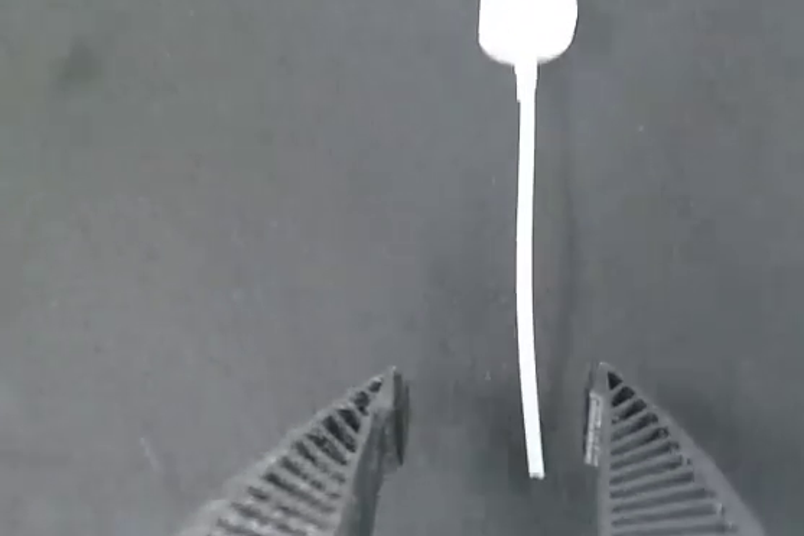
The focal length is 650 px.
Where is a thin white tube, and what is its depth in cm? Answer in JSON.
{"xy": [527, 71], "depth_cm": 15.4}
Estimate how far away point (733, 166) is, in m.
0.15
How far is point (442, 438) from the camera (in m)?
0.14
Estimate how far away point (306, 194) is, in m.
0.15
